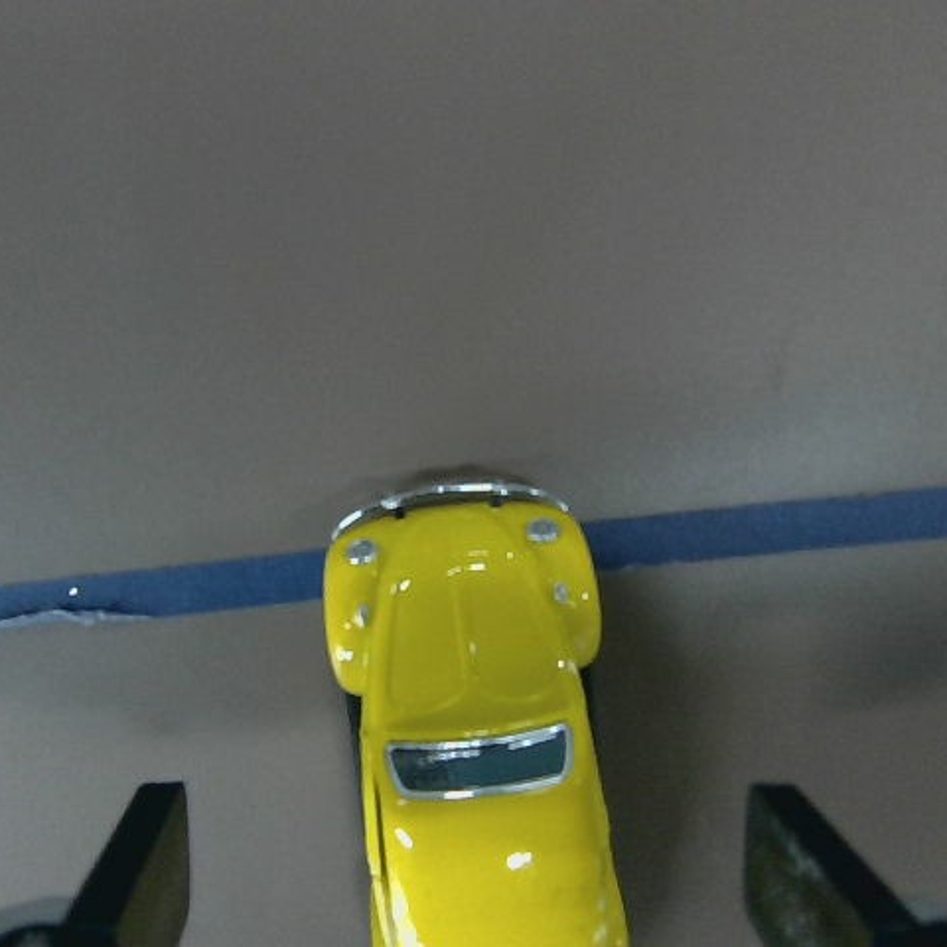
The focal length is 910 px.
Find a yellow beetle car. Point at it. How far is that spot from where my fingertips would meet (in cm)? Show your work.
Where the fingertips would meet: pixel (461, 805), depth ≈ 16.0 cm
Yellow beetle car: pixel (460, 596), depth ≈ 15.1 cm
Forward = object depth − fingertip depth = 15.1 − 16.0 = -0.9 cm
Right of the fingertips ≈ -0.1 cm
Down from the fingertips ≈ -3.8 cm
Straight-line distance = √(forward² + right² + down²) = √((-0.9)² + (-0.1)² + (-3.8)²) = 3.9 cm
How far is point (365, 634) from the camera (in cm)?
15.7
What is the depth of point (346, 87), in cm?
16.6
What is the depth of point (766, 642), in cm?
18.0
